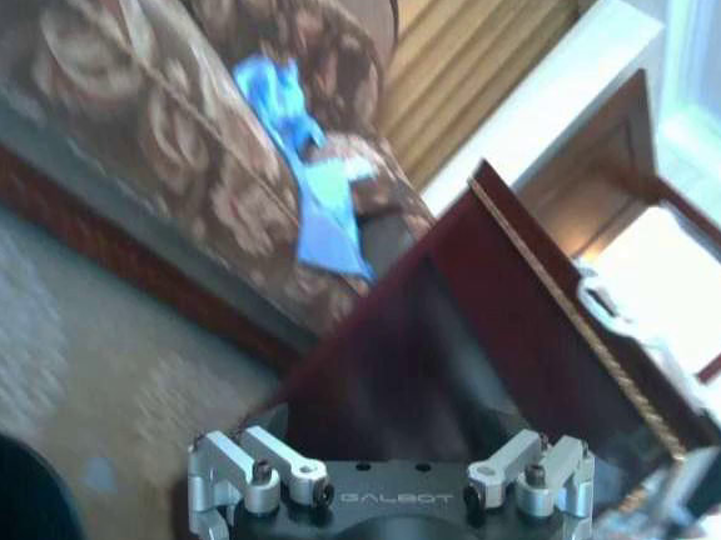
Estimate depth: the spot at 705,360. (Unit: metres) Roughly is fine.

In camera coordinates, the spot at 705,360 has a depth of 2.62 meters.

Determine the additional camera distance of the spot at 175,356 over the spot at 104,399. (Unit: metres) Roughly is fine.

The distance from the camera to the spot at 175,356 exceeds that to the spot at 104,399 by 0.26 meters.

Give me the depth of the spot at 468,226. (Unit: metres) Roughly is fine.

The z-distance from the camera to the spot at 468,226 is 0.75 meters.

